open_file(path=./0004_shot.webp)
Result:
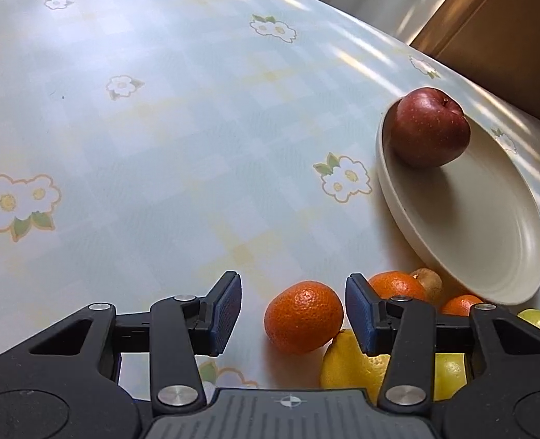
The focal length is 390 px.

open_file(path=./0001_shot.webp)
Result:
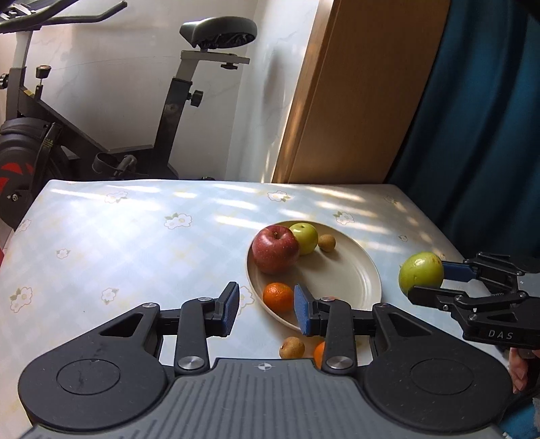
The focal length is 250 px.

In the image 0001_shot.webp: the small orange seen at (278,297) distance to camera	27.6 centimeters
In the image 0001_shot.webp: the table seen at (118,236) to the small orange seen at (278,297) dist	24.9 centimeters
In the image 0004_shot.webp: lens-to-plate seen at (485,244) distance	29.3 centimeters
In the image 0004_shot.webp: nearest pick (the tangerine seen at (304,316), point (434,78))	The tangerine seen at (304,316)
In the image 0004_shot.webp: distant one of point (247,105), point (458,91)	Point (458,91)
